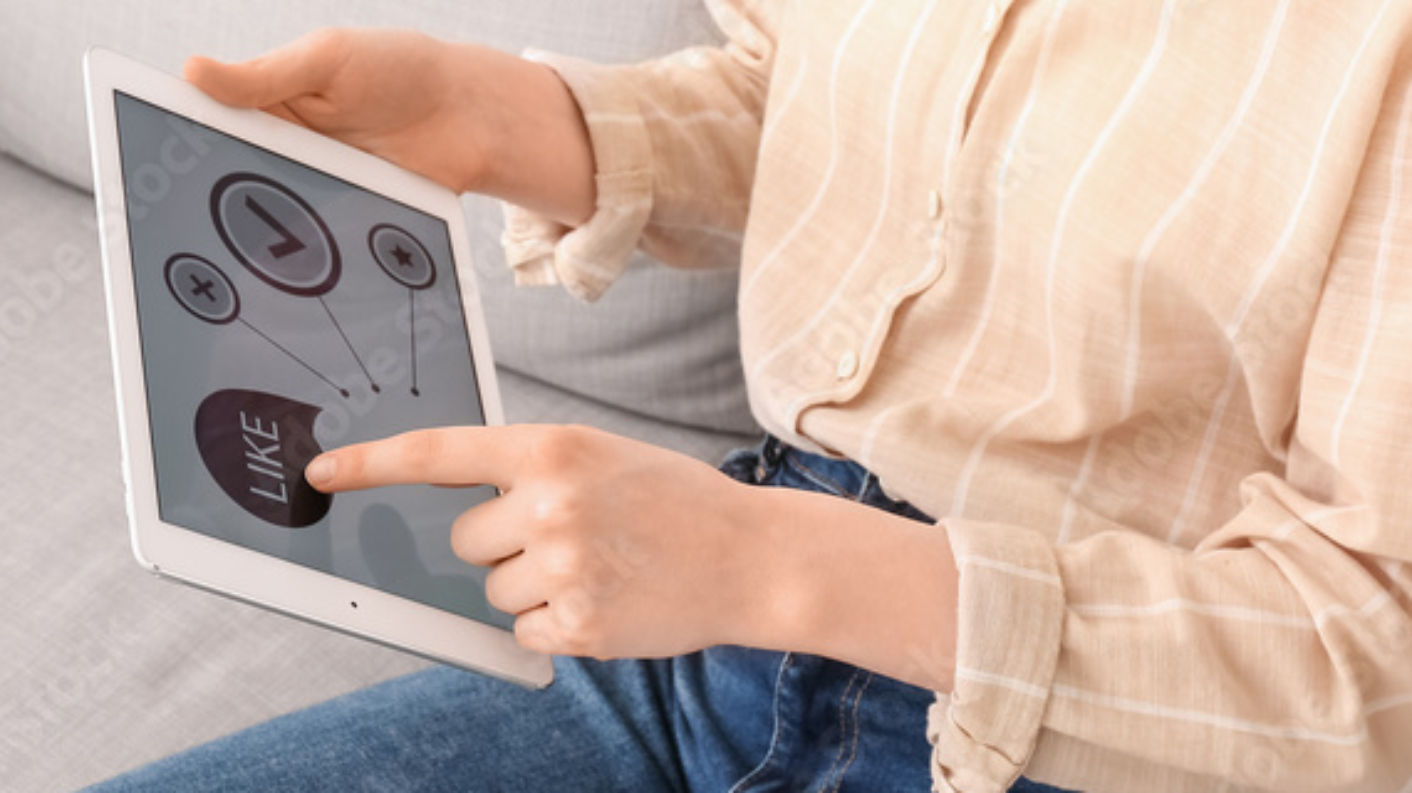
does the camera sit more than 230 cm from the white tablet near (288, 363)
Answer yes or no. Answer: No.
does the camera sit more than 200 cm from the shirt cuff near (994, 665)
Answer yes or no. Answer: No.
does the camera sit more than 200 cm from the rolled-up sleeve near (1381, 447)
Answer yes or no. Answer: No.
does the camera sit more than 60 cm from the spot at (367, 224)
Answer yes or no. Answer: Yes.
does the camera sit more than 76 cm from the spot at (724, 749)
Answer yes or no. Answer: Yes.
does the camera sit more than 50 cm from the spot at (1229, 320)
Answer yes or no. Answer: Yes.
